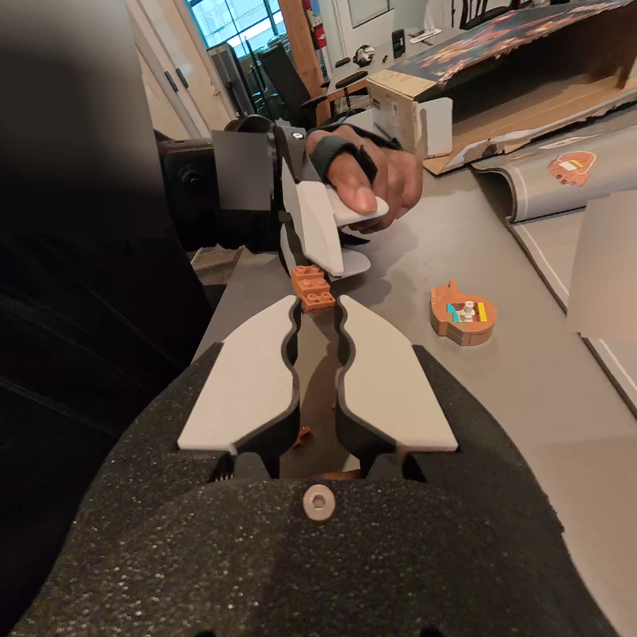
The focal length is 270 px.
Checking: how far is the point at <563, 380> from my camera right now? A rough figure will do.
15 cm.
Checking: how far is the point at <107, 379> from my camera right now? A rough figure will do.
20 cm.
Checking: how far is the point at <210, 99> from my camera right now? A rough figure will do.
322 cm.
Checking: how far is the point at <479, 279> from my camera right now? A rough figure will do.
21 cm.
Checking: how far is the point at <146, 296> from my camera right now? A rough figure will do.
25 cm.
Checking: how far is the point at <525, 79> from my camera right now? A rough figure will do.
44 cm.
